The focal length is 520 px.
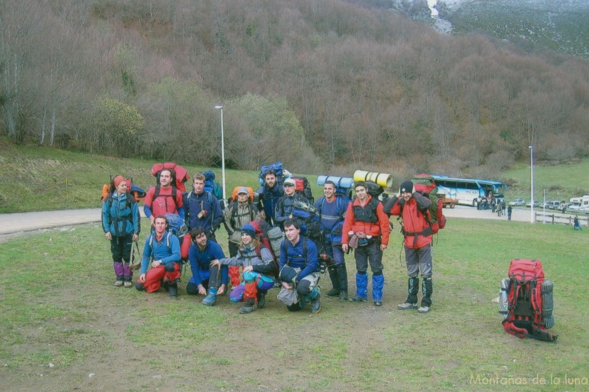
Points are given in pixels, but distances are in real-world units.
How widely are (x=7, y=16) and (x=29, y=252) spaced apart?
24.1 metres

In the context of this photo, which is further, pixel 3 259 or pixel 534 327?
pixel 3 259

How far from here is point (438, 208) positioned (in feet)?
26.2

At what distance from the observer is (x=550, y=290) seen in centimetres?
675

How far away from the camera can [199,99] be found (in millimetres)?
48896

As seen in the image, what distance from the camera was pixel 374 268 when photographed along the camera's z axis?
8.43 metres

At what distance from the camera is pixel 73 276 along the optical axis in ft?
31.2

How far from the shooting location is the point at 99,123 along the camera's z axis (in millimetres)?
38300

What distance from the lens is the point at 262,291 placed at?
318 inches

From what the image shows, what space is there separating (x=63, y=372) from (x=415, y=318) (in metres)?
4.82

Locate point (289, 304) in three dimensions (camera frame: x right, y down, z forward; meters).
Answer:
(-0.07, 1.65, 7.84)

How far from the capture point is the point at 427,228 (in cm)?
791

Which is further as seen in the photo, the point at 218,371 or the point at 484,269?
the point at 484,269

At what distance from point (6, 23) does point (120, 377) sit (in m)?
30.6

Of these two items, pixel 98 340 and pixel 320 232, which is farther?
pixel 320 232

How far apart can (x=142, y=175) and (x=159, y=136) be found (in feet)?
19.4

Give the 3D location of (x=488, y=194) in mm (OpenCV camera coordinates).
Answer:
(20505, -126, 54355)

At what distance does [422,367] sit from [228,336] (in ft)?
8.10

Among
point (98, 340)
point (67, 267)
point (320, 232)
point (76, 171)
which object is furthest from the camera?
point (76, 171)

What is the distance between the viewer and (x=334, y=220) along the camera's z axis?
28.8 feet

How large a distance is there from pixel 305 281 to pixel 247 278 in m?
0.88

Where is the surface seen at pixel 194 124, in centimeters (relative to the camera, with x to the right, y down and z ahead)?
(-905, -648, 4665)

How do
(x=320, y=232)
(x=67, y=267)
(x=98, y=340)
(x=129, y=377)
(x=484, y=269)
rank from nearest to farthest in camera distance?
1. (x=129, y=377)
2. (x=98, y=340)
3. (x=320, y=232)
4. (x=67, y=267)
5. (x=484, y=269)
